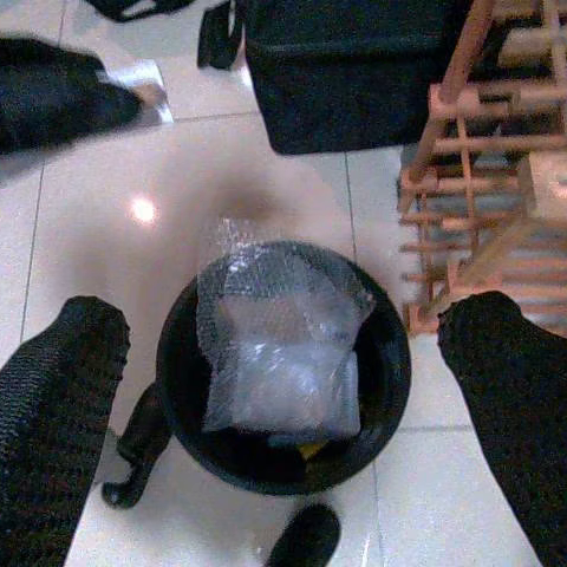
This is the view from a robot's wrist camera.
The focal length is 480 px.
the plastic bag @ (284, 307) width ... 17 cm
